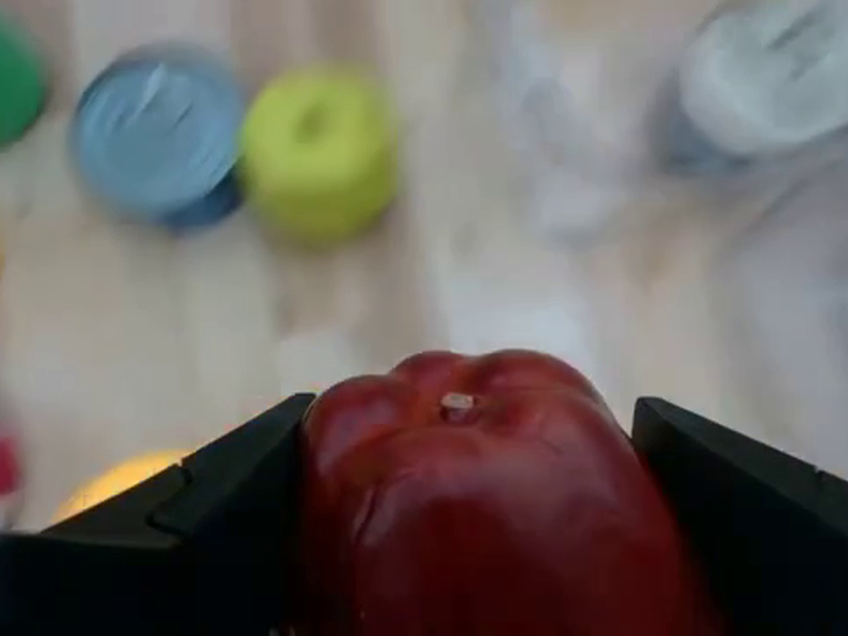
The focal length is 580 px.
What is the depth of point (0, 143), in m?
0.31
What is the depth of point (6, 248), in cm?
30.0
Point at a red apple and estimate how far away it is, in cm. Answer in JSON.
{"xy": [490, 529], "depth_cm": 6.6}
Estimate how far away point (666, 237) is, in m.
0.30
